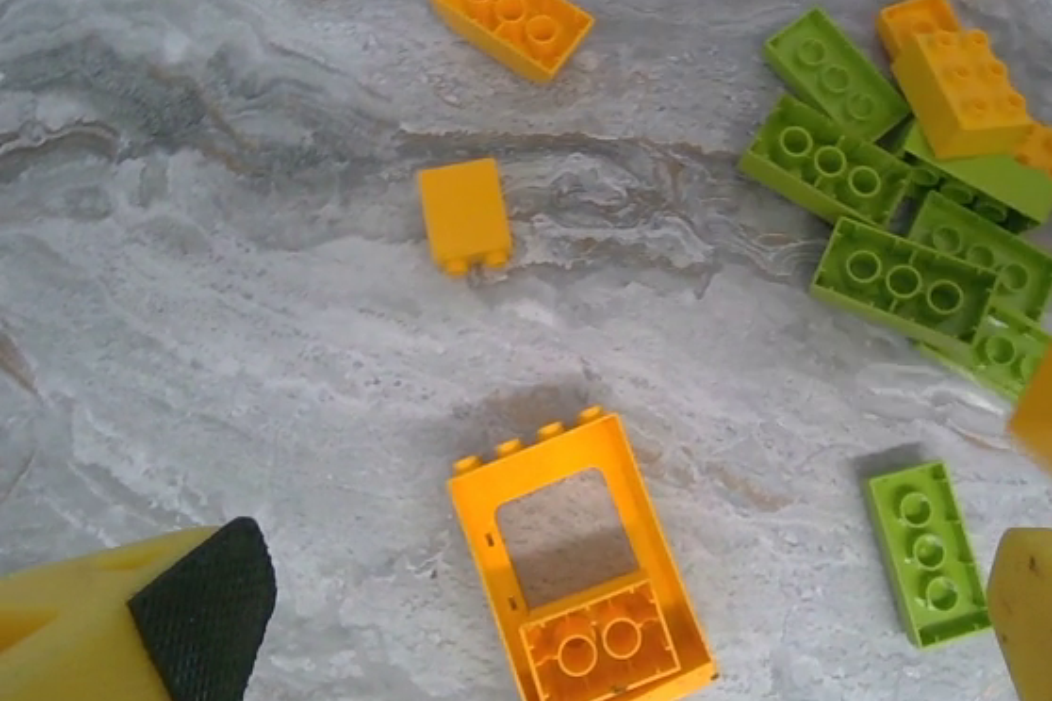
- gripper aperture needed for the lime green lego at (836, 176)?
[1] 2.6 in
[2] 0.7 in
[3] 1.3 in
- 3
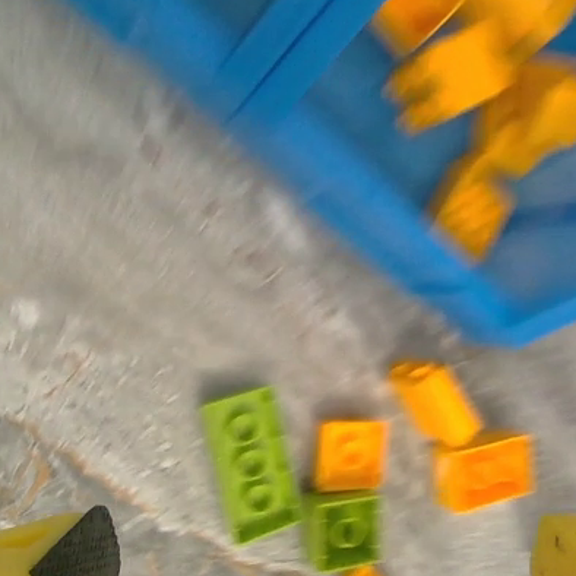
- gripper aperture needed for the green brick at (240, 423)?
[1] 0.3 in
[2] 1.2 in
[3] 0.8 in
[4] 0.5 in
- 2
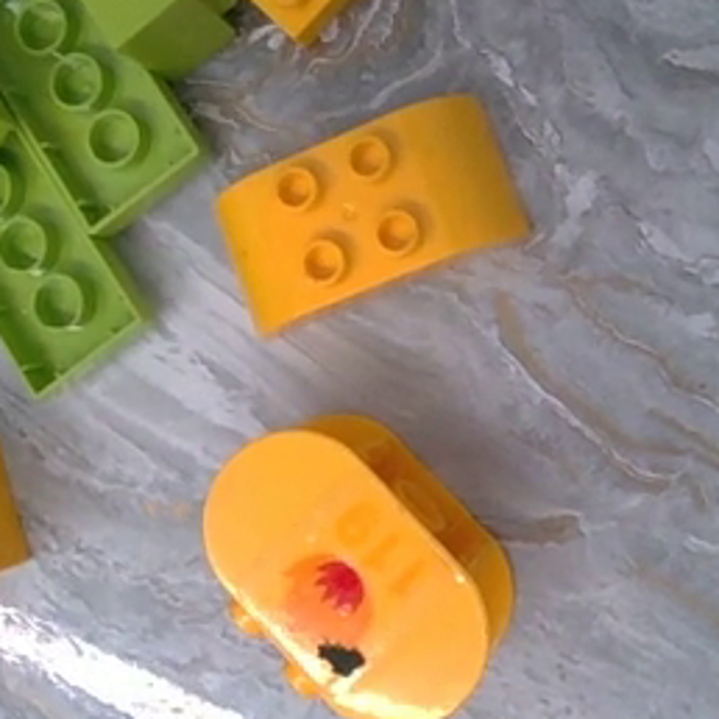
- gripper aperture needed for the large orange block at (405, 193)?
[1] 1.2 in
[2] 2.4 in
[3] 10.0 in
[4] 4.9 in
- 1
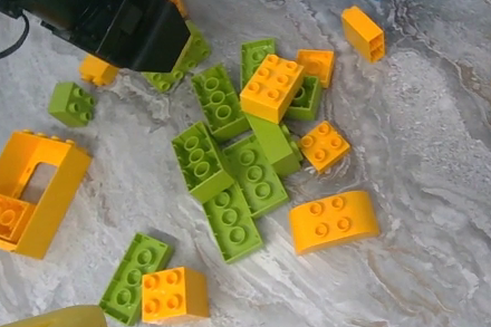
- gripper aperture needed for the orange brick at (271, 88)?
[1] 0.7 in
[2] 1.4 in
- 2
